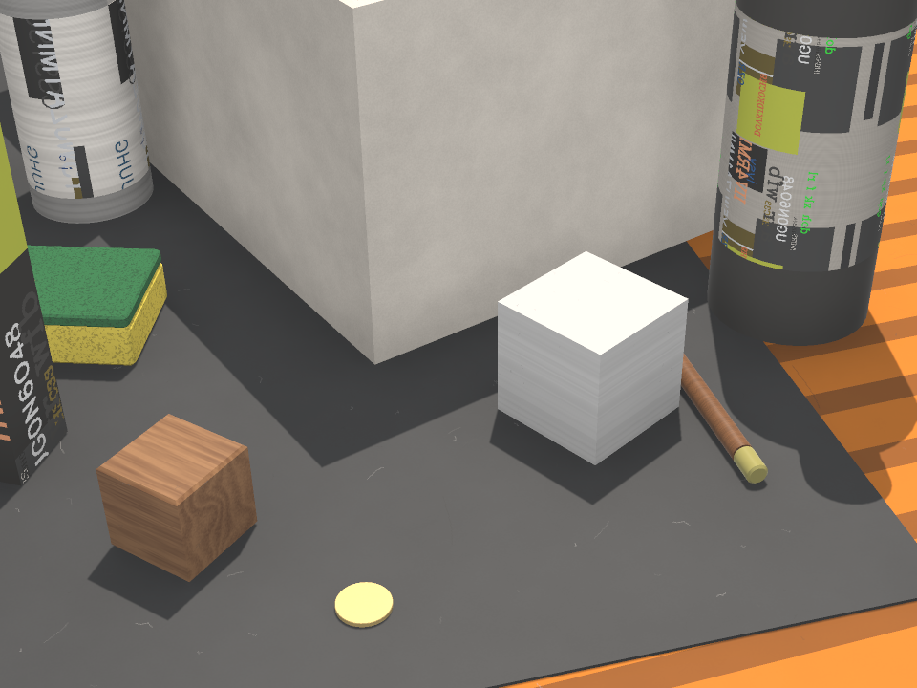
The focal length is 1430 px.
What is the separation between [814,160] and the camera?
606mm

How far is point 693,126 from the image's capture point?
702 millimetres

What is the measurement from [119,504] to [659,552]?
205 millimetres

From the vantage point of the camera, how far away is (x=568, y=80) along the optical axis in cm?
64.0

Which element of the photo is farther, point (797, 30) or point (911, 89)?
point (911, 89)

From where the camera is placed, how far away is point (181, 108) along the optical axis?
751 millimetres

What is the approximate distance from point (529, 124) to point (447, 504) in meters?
0.178

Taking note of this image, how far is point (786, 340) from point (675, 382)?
0.250 ft

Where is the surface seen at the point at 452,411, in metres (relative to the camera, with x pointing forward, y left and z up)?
(0.623, 0.003, -0.029)

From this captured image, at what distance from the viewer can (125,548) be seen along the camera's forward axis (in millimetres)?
551

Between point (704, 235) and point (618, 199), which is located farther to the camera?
point (704, 235)

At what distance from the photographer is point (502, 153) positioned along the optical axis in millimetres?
638

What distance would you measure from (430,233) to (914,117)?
1.218 feet

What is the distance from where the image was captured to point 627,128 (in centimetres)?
67.5

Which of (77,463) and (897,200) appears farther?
(897,200)

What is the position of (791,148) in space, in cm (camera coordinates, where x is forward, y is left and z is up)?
(60.6, -14.1, 8.3)

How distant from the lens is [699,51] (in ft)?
2.228
